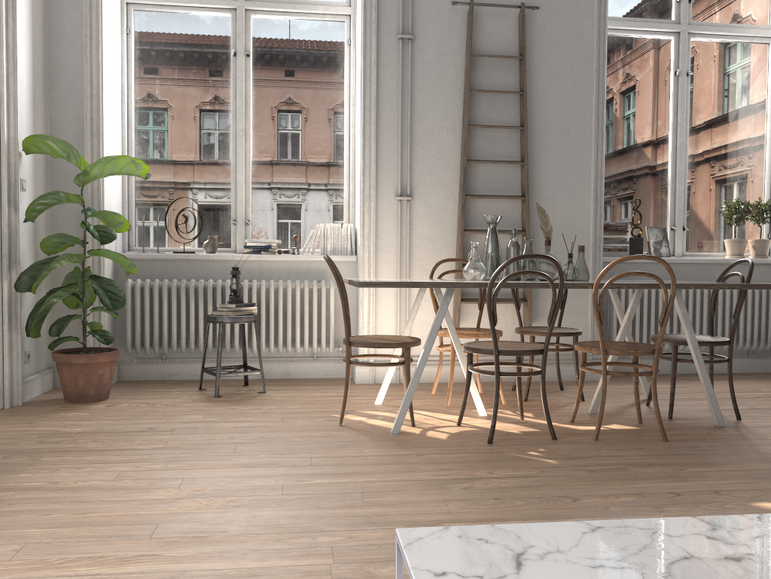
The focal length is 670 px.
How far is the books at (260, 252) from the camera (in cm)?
512.2
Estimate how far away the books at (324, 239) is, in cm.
519.2
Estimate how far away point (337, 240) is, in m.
5.211
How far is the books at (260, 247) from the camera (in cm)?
511.7
